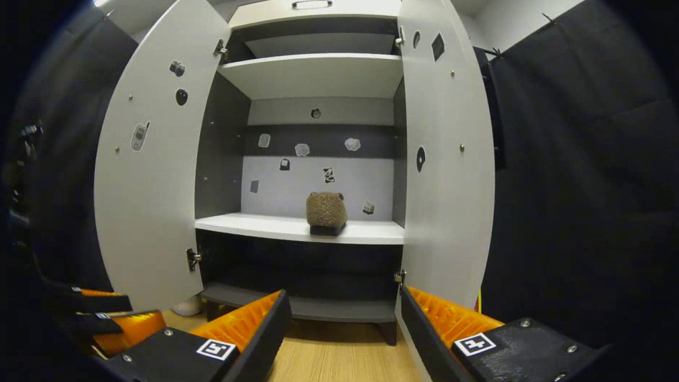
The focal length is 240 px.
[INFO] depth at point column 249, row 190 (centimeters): 74.8
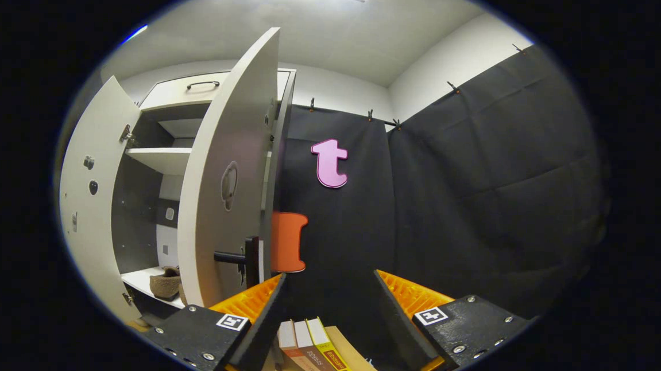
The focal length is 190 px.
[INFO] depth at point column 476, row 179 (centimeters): 54.5
